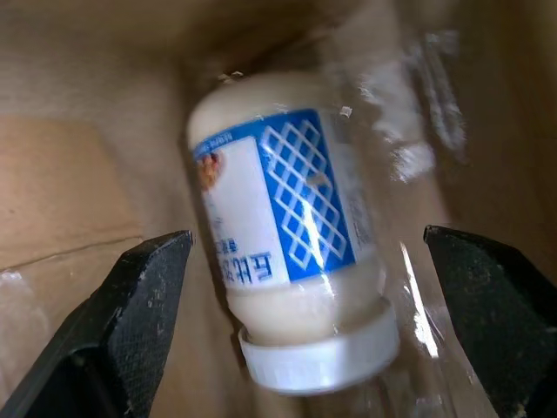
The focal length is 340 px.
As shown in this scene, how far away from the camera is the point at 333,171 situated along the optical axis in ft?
0.38

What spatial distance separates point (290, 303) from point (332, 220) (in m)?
0.03

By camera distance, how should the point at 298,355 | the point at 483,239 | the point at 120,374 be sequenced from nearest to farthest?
the point at 120,374, the point at 483,239, the point at 298,355

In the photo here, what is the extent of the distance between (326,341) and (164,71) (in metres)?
0.12

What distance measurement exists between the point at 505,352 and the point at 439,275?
2.7 centimetres

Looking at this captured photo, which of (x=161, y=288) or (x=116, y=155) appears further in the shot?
(x=116, y=155)

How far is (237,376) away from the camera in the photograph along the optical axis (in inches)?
5.36

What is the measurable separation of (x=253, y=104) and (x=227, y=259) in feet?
0.18

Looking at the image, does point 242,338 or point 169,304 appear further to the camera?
point 242,338

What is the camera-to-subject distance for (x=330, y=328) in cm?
10.7

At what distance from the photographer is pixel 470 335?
8.0 cm

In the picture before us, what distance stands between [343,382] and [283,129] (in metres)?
0.08

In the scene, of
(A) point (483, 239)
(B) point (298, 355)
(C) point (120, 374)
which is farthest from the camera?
(B) point (298, 355)

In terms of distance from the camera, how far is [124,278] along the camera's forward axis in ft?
0.23

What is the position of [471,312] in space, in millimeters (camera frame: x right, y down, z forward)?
(46, 24, 80)

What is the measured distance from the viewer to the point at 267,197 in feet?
0.37

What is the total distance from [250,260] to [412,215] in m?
0.07

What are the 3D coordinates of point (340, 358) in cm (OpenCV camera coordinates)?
(2.0, 4.6, 10.5)

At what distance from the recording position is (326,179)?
0.369 feet

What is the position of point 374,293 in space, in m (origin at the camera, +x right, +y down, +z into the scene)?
(0.034, 0.028, 0.114)

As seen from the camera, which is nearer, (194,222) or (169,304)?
(169,304)

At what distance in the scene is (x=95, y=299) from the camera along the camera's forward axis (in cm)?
6.5

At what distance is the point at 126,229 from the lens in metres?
0.12
